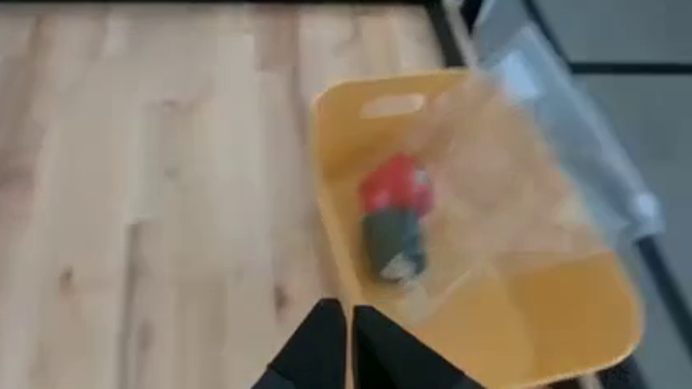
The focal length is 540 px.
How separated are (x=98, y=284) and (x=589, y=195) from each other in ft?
1.319

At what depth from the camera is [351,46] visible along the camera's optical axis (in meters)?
0.674

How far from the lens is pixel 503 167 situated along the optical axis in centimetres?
43.7

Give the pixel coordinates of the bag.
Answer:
(519, 142)

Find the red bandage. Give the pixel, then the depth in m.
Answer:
[396,183], 0.473 m

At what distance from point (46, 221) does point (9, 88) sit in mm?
186

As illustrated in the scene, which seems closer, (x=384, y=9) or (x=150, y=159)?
(x=150, y=159)

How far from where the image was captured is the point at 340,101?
1.515 feet

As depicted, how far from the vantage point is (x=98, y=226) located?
47.7 centimetres

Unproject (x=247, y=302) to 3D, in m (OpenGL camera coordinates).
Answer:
(-0.087, -0.095, -0.457)

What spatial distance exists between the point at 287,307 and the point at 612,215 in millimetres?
262

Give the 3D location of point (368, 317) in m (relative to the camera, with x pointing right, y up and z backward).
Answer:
(0.004, -0.022, -0.097)

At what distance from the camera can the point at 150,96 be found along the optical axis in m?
0.579

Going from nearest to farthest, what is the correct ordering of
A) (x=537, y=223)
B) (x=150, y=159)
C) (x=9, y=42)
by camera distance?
(x=537, y=223) → (x=150, y=159) → (x=9, y=42)

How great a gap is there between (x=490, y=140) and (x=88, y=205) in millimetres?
368

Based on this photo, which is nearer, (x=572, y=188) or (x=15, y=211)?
(x=572, y=188)

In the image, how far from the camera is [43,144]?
52.0cm

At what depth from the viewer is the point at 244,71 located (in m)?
0.622

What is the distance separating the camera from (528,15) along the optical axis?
2.261m
